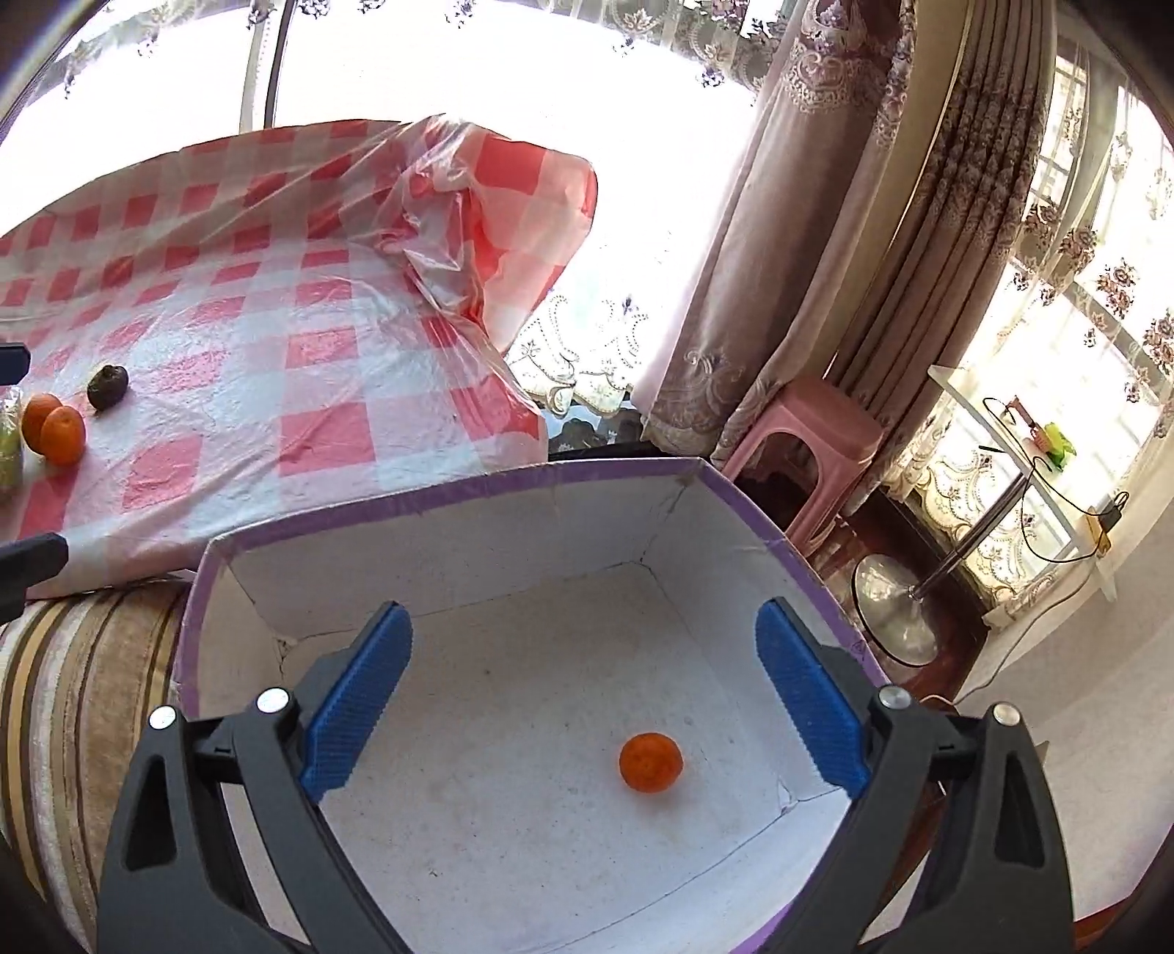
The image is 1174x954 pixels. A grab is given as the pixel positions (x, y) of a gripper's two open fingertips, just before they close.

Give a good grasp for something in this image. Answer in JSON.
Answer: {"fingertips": [[621, 727], [664, 805]]}

